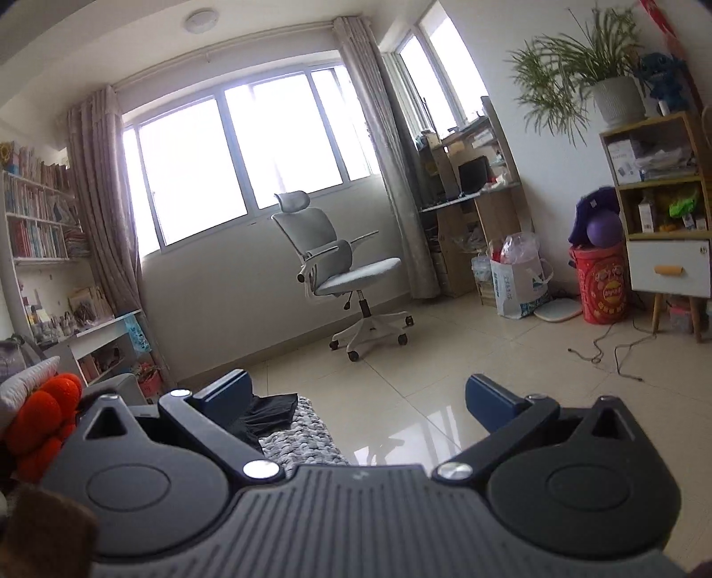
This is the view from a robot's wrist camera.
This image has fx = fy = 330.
Point (460,288) is how far from point (245,49)?
[A] 1.62 metres
[B] 2.70 metres
[B]
Point (380,451) is how far from point (390,351)?
[A] 0.89 metres
[B] 1.75 metres
[A]
Point (357,106) is how far from point (168,172)?
[A] 1.65 metres
[B] 0.34 metres
[C] 0.75 metres
[A]
How far from the camera would you say point (154,264) is?
[A] 1.50 metres
[B] 2.23 metres
[C] 3.32 metres
[B]
what is distance of point (357,106) to the camera
[A] 2.47 metres
[B] 5.41 metres
[A]
